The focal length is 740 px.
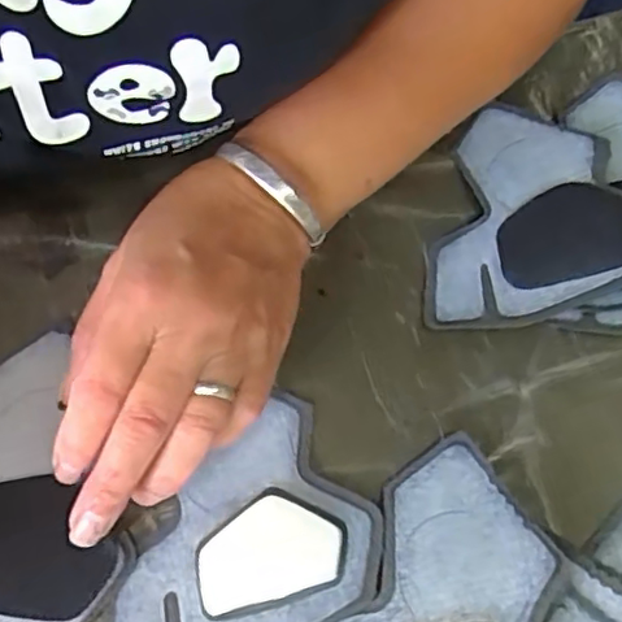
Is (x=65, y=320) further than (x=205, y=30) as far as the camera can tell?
Yes

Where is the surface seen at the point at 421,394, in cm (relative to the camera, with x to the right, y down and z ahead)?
(4.7, 3.5, 31.3)

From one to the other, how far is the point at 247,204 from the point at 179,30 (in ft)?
0.231

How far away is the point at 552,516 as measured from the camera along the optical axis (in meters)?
0.293

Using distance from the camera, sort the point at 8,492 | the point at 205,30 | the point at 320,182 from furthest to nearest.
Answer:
the point at 320,182
the point at 8,492
the point at 205,30

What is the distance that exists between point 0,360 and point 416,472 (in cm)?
18.1

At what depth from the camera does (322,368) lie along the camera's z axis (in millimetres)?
318

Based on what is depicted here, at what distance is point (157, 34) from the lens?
0.804 ft

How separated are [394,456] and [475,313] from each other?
0.232ft

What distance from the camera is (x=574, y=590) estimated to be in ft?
0.878

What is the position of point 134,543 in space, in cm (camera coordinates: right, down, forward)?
(-6.7, 8.9, 28.0)

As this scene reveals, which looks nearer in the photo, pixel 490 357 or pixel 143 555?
pixel 143 555

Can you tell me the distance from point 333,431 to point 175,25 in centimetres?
16.6

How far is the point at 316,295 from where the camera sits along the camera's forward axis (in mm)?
333

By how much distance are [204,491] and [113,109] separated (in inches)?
5.91

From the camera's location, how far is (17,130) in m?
0.266

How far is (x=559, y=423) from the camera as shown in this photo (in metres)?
0.310

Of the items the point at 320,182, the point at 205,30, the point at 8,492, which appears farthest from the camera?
the point at 320,182

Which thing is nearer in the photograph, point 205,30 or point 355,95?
point 205,30

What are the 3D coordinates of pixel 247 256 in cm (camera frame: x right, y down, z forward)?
(-2.4, -2.1, 28.0)

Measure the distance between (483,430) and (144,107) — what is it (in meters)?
0.187

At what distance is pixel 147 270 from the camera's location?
260mm

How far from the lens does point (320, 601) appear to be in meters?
0.271
